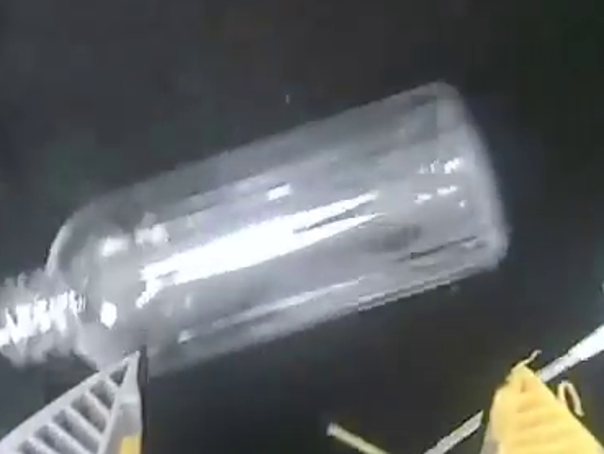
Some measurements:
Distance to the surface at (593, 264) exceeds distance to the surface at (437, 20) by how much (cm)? Approximately 3.0 centimeters.
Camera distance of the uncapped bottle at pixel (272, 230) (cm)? Approximately 18.9 centimeters.
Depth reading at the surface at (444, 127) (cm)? Approximately 18.6 centimeters.
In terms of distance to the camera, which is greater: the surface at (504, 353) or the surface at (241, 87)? The surface at (504, 353).
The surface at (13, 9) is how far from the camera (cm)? Approximately 16.6 centimeters.
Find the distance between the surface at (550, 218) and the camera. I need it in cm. Approximately 20.1 centimeters.
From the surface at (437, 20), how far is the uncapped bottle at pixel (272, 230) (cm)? Approximately 6.2 centimeters.
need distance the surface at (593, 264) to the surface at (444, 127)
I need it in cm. Approximately 6.0 centimeters.
